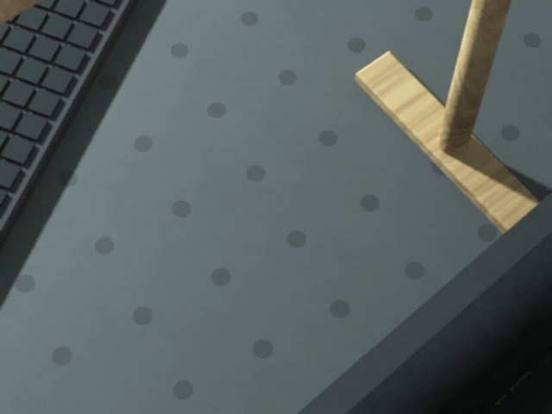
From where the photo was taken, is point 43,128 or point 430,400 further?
point 43,128

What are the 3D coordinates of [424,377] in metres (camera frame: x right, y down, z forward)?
(0.070, 0.081, 0.605)

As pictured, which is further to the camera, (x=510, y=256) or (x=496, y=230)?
(x=496, y=230)

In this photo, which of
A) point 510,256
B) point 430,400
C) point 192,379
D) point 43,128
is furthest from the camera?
point 43,128

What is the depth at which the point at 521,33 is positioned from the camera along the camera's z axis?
2.901 feet

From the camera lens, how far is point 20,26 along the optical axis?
34.00 inches

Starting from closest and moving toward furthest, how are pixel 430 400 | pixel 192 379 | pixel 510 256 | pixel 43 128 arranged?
pixel 510 256 < pixel 430 400 < pixel 192 379 < pixel 43 128

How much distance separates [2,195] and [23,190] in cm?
1.4

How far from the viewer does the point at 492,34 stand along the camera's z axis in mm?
704

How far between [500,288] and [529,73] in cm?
32.3

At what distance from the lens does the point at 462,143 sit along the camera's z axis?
813 mm

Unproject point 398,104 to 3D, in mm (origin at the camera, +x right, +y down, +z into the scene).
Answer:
(81, -67, 843)

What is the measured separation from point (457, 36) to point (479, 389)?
256 mm

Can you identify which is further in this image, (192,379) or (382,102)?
(382,102)

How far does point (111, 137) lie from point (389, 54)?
194mm

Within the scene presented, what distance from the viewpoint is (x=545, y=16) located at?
89.1 centimetres

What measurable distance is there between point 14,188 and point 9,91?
0.070 meters

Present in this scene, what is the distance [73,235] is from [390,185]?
206mm

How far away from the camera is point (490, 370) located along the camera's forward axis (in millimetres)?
747

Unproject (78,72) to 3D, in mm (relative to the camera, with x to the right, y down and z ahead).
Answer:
(-131, -90, 848)

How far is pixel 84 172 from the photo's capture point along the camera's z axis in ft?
2.723

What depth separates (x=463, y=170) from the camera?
82.1cm

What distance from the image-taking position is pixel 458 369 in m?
0.660
